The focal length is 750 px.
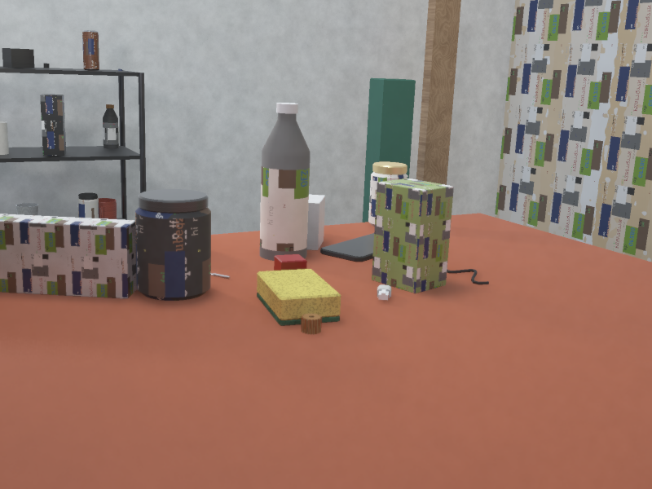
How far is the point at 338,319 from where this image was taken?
0.83 m

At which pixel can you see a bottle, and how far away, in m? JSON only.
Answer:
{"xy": [284, 187], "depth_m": 1.040}

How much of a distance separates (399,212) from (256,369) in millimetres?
333

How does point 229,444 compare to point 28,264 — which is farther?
point 28,264

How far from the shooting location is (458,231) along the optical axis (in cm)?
131.2

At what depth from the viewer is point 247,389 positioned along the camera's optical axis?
64.9cm

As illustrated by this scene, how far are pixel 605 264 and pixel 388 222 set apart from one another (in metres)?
0.38

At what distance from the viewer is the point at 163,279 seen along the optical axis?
2.829ft

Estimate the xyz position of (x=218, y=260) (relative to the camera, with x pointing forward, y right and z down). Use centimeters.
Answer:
(105.8, -15.1, 2.2)

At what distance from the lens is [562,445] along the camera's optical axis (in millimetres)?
574

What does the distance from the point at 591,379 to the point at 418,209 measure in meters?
0.31

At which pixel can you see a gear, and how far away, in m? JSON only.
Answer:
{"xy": [311, 323], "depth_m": 0.782}

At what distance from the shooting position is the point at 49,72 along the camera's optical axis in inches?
96.27

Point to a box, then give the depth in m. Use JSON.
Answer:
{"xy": [411, 234], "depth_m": 0.930}

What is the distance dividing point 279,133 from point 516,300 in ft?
1.28

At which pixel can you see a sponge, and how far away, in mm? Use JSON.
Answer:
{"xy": [297, 296], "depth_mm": 807}

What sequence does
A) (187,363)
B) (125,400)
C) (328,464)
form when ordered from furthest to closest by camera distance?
(187,363)
(125,400)
(328,464)

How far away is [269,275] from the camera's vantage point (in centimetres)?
88.2

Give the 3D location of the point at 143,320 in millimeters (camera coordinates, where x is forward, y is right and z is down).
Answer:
(806, -196, 82)

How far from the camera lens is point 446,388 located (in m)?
0.67

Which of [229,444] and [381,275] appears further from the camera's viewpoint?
[381,275]
